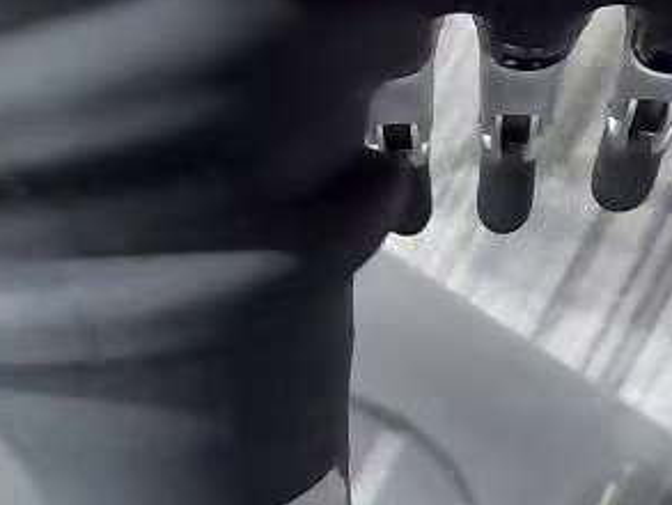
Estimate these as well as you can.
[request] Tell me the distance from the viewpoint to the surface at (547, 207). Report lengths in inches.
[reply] 28.4 inches
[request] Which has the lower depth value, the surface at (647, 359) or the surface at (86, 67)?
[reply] the surface at (86, 67)
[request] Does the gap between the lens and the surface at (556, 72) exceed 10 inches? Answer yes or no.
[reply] no
